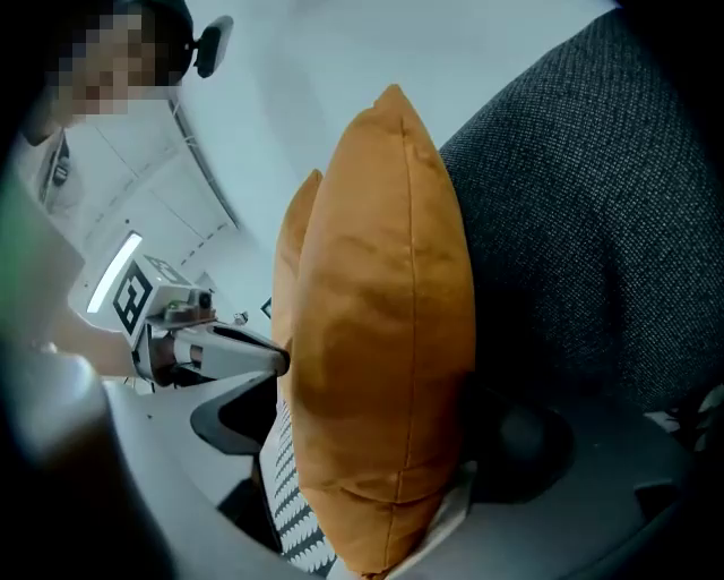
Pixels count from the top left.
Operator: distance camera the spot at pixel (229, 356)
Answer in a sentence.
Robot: Relative to the camera, the spot at pixel (229, 356) sits at a depth of 4 inches.
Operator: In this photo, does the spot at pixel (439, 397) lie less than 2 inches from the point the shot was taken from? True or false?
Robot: False
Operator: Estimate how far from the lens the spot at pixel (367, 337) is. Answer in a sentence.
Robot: As far as I can tell, the spot at pixel (367, 337) is 3 inches from the camera.
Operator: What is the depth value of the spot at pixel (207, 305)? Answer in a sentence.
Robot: The z-distance from the camera to the spot at pixel (207, 305) is 6 inches.
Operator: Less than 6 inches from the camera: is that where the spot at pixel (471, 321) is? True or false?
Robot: True
